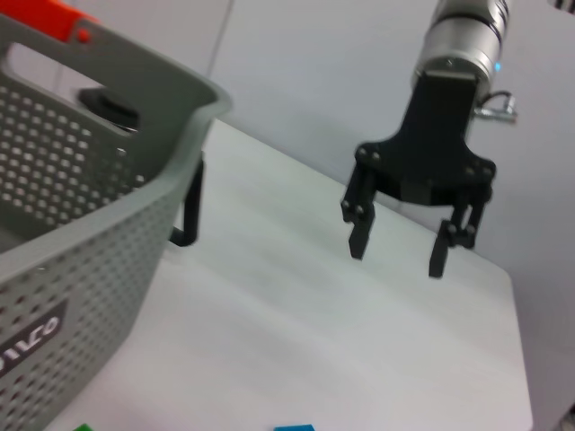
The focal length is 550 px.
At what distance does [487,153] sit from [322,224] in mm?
294

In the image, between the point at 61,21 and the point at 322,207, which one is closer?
the point at 61,21

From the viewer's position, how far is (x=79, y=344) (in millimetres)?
291

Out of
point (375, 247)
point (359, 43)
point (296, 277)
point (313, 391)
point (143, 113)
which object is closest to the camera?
point (143, 113)

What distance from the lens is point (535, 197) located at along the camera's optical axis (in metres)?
0.827

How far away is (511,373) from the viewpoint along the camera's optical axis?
597 millimetres

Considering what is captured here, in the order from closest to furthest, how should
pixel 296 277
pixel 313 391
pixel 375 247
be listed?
pixel 313 391 → pixel 296 277 → pixel 375 247

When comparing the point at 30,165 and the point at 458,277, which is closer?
the point at 30,165

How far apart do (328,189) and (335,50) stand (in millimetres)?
216

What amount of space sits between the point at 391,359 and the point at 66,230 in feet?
1.258

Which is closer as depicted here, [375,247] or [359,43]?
[375,247]

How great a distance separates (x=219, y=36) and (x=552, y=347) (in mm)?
741

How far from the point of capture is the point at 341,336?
52.3 cm

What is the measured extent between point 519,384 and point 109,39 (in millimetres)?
518

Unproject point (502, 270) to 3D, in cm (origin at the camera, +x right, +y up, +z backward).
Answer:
(34.8, -8.1, -86.7)

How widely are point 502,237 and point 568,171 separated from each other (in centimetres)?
13.4

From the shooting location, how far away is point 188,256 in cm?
53.5

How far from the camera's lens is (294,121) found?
36.14 inches

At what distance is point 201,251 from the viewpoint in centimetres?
55.3

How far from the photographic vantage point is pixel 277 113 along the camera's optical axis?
923 millimetres

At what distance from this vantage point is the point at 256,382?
1.384 ft

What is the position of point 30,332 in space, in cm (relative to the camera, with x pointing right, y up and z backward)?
(-10.5, -4.7, -23.1)

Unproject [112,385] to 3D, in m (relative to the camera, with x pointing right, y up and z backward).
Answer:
(-0.111, -0.110, -0.365)
